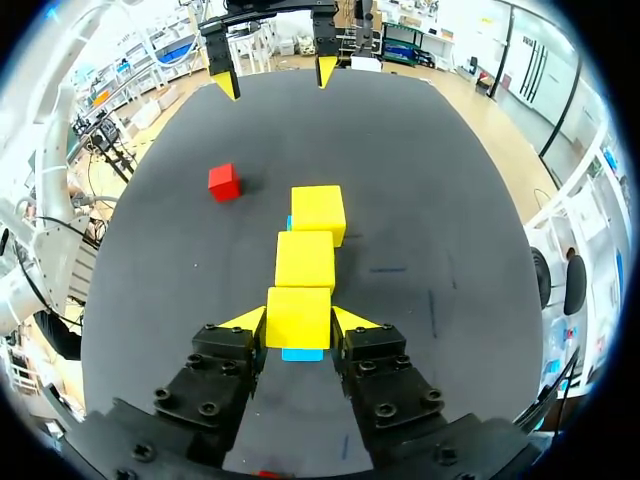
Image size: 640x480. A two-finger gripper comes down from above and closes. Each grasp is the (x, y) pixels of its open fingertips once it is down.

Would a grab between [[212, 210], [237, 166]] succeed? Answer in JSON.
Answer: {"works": true}

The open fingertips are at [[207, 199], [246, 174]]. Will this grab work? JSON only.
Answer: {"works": true}

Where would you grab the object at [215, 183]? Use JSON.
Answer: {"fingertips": [[207, 192], [247, 180]]}

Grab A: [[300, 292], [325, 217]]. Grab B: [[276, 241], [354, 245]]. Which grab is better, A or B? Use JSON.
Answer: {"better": "B", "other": "too_narrow"}

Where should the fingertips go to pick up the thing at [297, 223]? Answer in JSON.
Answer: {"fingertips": [[273, 245], [355, 259]]}

